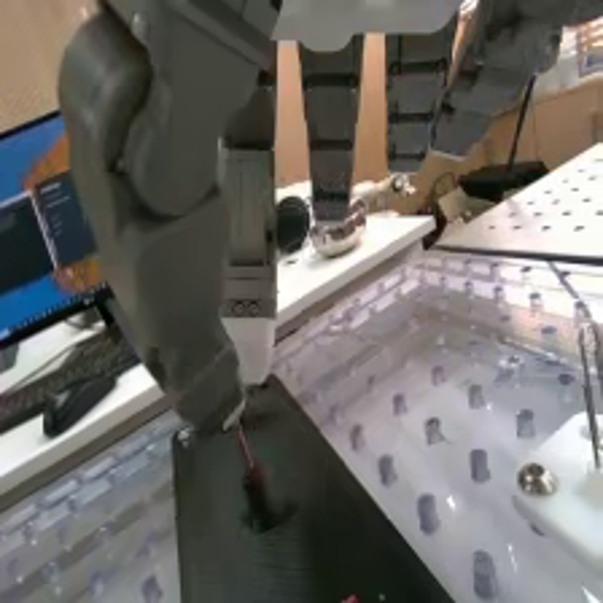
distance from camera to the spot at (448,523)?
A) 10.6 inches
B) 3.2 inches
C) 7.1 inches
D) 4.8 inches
D
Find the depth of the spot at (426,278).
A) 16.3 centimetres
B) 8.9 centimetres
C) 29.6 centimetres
C
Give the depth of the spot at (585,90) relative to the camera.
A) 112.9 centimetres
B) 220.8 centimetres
B
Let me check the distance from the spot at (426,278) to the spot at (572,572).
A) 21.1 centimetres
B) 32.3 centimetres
A
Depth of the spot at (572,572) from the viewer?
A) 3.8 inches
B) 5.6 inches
A
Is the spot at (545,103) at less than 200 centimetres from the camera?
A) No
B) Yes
A
